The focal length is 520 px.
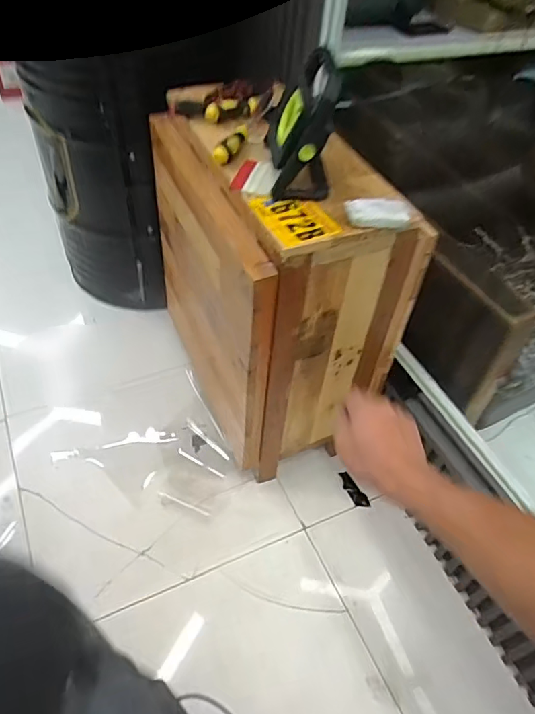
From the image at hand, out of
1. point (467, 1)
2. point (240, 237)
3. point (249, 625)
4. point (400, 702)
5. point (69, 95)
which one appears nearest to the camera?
point (240, 237)

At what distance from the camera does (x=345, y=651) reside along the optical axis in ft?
3.585

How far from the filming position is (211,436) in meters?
1.420

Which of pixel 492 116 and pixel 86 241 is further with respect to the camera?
pixel 86 241

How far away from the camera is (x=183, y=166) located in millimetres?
1064

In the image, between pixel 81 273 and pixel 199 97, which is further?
pixel 81 273

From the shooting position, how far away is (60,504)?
1268 millimetres

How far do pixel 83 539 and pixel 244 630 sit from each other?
420 mm

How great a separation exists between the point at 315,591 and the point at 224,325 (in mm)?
629

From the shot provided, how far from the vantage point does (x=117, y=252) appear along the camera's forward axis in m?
1.566

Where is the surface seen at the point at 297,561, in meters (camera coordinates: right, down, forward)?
(0.069, 0.473, 1.211)

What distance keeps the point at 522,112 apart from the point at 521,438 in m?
1.170

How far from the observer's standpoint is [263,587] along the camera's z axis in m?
1.184

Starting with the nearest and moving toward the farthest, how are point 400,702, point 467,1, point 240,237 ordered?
point 240,237 < point 400,702 < point 467,1

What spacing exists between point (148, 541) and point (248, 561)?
23.7cm

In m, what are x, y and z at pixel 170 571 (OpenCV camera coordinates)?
(-0.220, 0.487, 1.183)

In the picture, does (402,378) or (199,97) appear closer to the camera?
(199,97)

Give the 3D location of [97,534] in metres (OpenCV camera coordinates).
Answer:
(-0.396, 0.413, 1.217)

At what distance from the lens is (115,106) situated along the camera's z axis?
1255 millimetres

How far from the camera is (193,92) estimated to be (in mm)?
1115

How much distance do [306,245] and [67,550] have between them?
884mm

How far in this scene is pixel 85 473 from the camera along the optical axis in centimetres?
134.0

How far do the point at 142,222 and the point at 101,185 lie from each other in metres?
0.142
